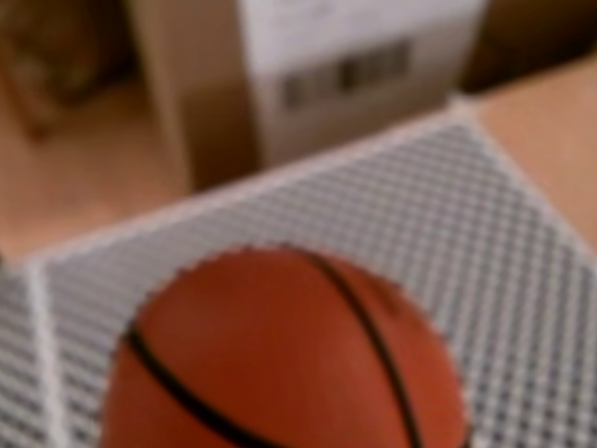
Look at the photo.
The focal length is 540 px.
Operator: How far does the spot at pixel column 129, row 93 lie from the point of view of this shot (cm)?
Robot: About 101.9 cm
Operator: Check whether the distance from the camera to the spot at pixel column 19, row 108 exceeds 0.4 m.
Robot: Yes
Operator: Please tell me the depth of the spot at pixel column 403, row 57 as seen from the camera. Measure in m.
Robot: About 0.478 m
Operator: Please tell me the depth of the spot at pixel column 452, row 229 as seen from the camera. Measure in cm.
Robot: About 29.8 cm
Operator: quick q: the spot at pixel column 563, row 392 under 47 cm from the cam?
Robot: Yes
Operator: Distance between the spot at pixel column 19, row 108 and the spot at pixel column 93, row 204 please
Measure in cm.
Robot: About 21.2 cm
